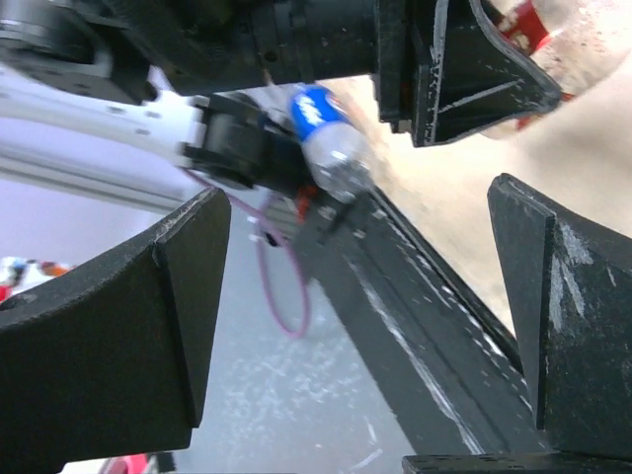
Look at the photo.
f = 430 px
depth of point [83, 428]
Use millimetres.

91 mm from the camera.

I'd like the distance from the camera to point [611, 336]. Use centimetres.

I'd estimate 7.4 cm.

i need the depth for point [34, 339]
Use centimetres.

That's 8.0 cm.

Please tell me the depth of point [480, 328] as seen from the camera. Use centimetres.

It's about 37.8 cm away.

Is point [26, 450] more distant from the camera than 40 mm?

Yes

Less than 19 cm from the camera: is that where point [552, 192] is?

No

